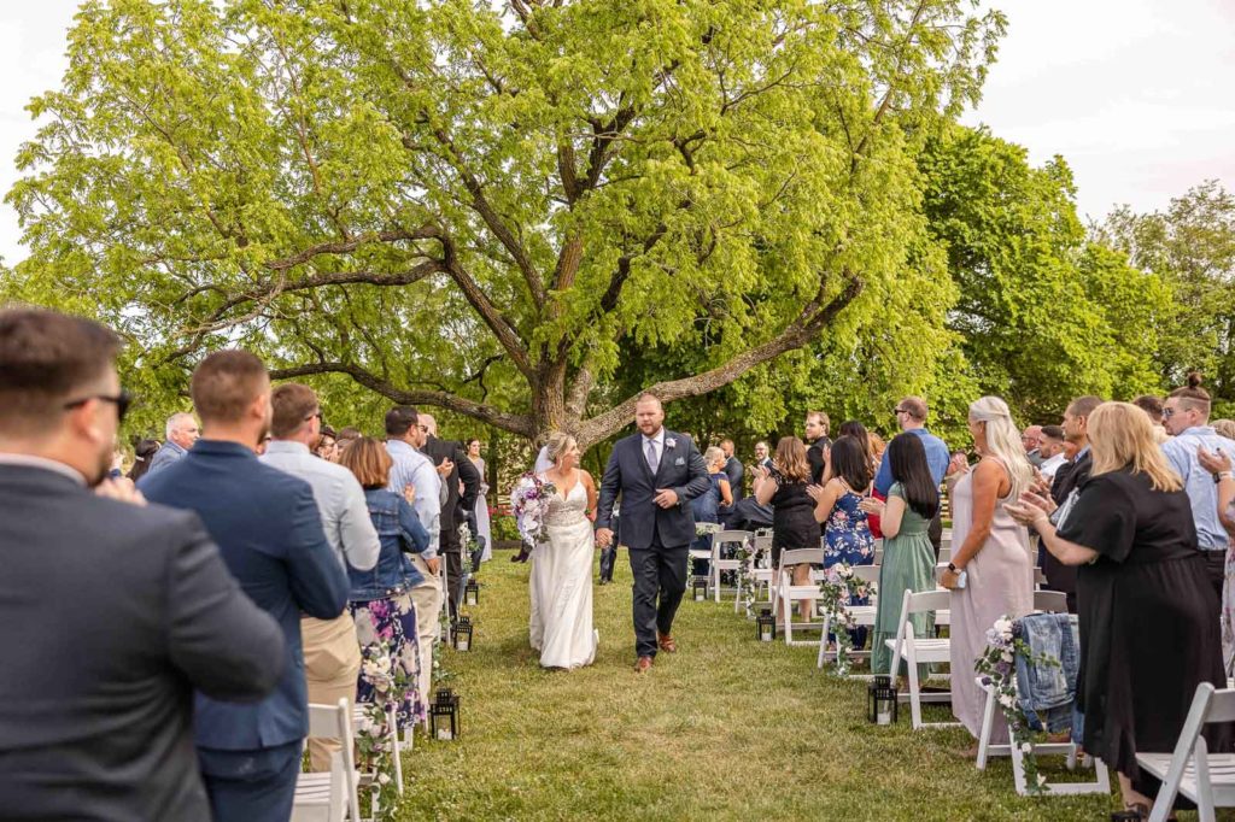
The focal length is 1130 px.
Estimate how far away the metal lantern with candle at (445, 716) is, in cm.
806.2
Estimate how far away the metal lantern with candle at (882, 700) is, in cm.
821.9
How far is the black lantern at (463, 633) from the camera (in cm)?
1165.6
